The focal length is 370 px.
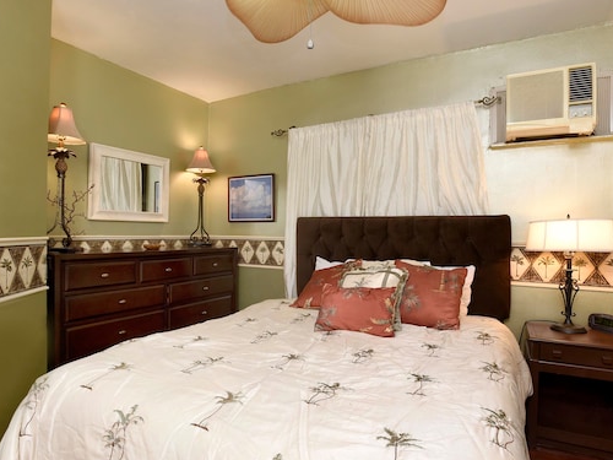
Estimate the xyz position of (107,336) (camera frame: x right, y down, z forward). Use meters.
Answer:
(-1.34, 0.72, 2.50)

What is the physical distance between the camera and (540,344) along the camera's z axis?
2.05 metres

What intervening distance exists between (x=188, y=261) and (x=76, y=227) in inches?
33.5

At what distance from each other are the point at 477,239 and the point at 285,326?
56.5 inches

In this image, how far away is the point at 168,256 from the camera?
9.57 ft

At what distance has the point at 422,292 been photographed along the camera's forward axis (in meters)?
2.18

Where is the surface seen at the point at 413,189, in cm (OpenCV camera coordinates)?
(82, -31, 284)

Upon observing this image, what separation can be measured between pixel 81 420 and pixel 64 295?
4.31 ft

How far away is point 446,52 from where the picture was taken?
2772 millimetres

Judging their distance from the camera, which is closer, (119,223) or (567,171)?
(567,171)

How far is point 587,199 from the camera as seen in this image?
237cm

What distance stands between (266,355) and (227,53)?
2.30 metres

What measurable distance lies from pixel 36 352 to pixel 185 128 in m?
2.35

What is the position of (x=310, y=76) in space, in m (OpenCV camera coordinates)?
(0.04, -1.35, 3.28)

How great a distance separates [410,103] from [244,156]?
1657 millimetres

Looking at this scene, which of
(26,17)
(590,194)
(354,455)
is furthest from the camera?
(590,194)

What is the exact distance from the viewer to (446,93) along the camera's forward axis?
2.80m

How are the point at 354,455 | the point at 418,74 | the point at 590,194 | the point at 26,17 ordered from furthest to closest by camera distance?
the point at 418,74 > the point at 590,194 > the point at 26,17 > the point at 354,455

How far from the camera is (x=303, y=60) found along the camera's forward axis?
2.96 meters

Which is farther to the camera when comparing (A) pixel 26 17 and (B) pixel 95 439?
(A) pixel 26 17

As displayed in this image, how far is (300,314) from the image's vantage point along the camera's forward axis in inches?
94.8

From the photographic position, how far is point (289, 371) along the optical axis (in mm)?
1413
